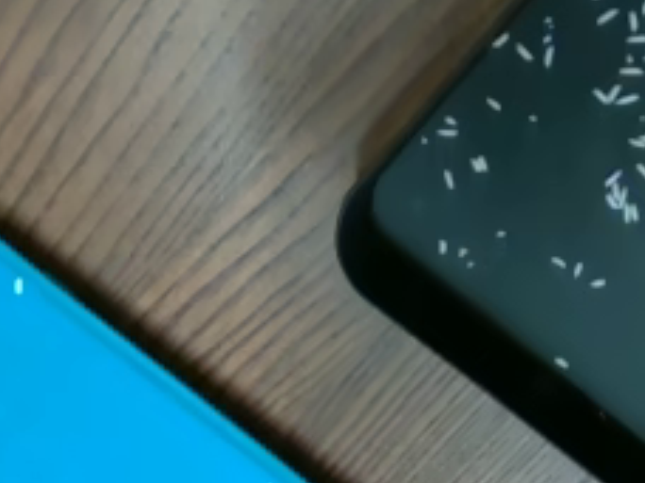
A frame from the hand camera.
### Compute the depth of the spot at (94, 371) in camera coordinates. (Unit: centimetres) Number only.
33.4

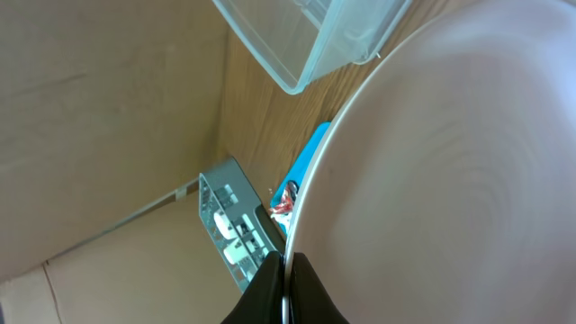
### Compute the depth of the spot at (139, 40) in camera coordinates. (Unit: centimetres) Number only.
46.2

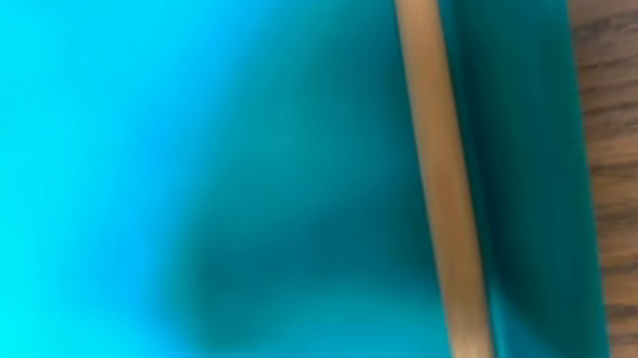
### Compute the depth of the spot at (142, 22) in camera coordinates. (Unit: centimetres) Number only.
10.5

